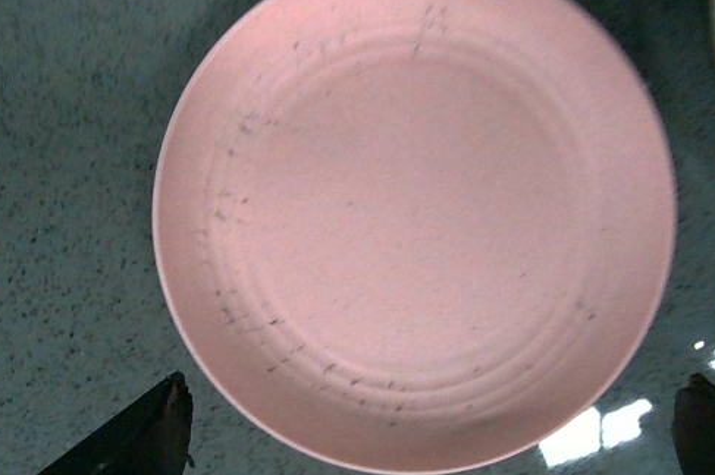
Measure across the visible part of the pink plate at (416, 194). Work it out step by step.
Real size: about 22.2 cm
Opposite edges: (154, 213), (674, 213)
Size in the image = 674 - 154 = 520 px
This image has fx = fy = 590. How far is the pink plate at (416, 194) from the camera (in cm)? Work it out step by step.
Depth = focal length * real size / size in the image = 590 * 22.2 / 520 = 25.2 cm
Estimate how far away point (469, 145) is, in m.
0.273
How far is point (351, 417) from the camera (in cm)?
27.3
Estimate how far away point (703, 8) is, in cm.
27.4
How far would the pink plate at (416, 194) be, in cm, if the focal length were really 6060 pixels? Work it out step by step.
Depth = focal length * real size / size in the image = 6060 * 22.2 / 520 = 258.7 cm
